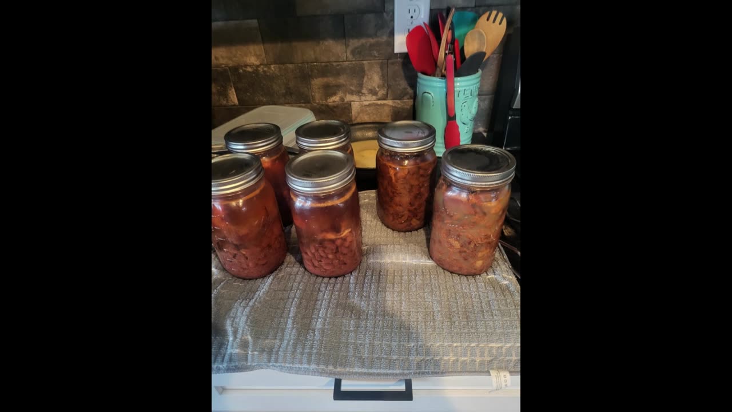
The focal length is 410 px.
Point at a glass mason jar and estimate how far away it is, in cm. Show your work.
Pixel: (470, 208)
Edges: (457, 273), (484, 146)
Size in the image = sqrt((484 - 457)^2 + (273 - 146)^2) = 130 px
Actual size ≈ 16.5 cm
Distance from the camera = focal length * actual size / size in the image = 410 * 16.5 / 130 = 52.0 cm
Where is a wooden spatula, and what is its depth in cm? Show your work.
Pixel: (444, 46)
Edges: (437, 76), (453, 7)
Size in the image = sqrt((453 - 437)^2 + (76 - 7)^2) = 71 px
Actual size ≈ 12.6 cm
Distance from the camera = focal length * actual size / size in the image = 410 * 12.6 / 71 = 72.8 cm
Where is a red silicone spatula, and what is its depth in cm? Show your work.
Pixel: (451, 106)
Edges: (450, 54), (452, 146)
Size in the image = sqrt((452 - 450)^2 + (146 - 54)^2) = 92 px
Actual size ≈ 16.7 cm
Distance from the camera = focal length * actual size / size in the image = 410 * 16.7 / 92 = 74.4 cm
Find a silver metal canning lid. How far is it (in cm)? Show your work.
Pixel: (478, 165)
Edges: (442, 162), (515, 168)
Size in the image = sqrt((515 - 442)^2 + (168 - 162)^2) = 73 px
Actual size ≈ 9.0 cm
Distance from the camera = focal length * actual size / size in the image = 410 * 9.0 / 73 = 50.5 cm
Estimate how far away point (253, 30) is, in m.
0.767
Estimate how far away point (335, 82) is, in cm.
82.5
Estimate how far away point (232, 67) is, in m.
0.815
